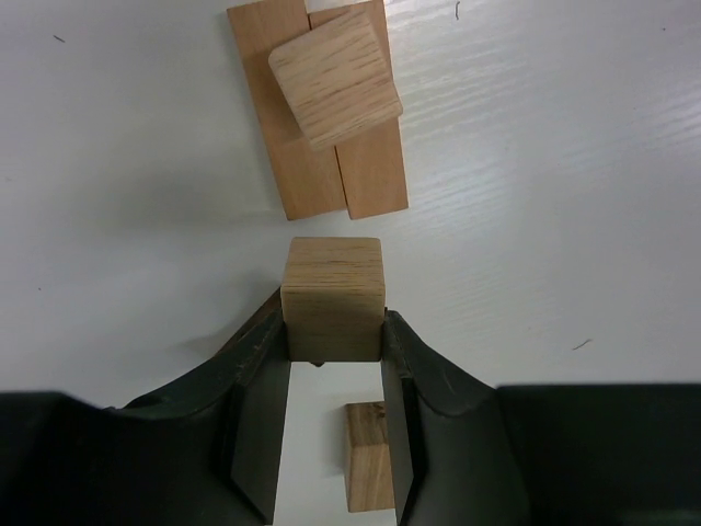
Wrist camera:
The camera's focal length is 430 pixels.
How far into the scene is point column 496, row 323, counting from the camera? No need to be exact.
About 23 centimetres.

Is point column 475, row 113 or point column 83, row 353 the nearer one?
Point column 475, row 113 is closer.

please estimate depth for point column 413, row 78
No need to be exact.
I'd estimate 16 centimetres.

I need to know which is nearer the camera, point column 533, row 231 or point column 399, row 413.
It's point column 399, row 413.

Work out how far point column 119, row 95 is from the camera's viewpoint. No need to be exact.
Depth: 15 centimetres.

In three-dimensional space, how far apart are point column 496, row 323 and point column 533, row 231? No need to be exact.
Approximately 5 centimetres.

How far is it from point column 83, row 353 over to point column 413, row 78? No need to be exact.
Roughly 20 centimetres in a straight line.

